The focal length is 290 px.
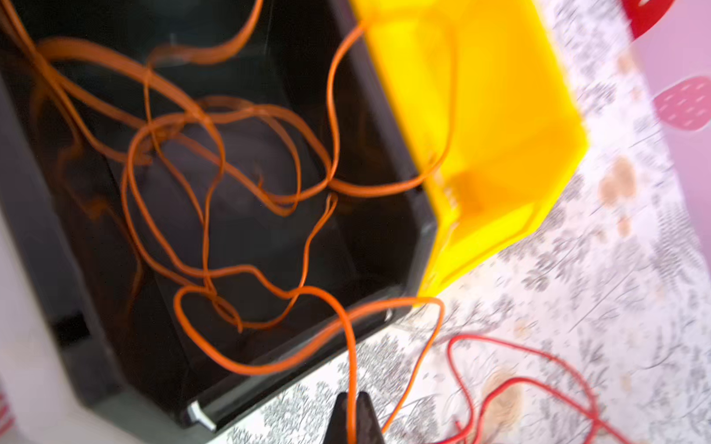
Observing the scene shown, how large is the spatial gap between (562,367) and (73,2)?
363mm

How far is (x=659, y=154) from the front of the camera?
371 mm

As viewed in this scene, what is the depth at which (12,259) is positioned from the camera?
6.7 centimetres

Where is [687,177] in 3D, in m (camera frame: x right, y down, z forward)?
(0.463, -0.058, 0.418)

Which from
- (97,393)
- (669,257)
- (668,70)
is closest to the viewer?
(97,393)

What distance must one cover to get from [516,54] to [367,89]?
0.115 m

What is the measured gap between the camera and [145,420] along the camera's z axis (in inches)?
3.24

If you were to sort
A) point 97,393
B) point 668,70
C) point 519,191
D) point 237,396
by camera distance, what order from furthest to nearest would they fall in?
point 668,70 > point 519,191 > point 237,396 > point 97,393

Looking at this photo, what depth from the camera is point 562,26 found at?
33.0 centimetres

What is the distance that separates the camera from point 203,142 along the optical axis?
15.9 centimetres

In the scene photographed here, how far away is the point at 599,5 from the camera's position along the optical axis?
37.1cm

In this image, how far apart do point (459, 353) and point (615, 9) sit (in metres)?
0.456

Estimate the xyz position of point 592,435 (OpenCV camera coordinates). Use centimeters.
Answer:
(20.3, 17.1, 24.3)

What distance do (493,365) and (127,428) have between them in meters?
0.219

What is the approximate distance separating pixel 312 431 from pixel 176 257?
0.371ft

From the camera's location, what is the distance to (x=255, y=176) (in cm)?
16.6

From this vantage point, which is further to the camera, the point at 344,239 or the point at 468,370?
the point at 468,370

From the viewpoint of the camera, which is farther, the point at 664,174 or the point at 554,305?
the point at 664,174

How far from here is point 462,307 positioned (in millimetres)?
212

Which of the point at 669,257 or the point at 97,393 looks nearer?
the point at 97,393

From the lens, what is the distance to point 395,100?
4.54 inches

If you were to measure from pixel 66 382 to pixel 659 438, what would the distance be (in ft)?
1.484

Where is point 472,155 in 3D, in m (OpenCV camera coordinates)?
(0.084, -0.044, 0.216)
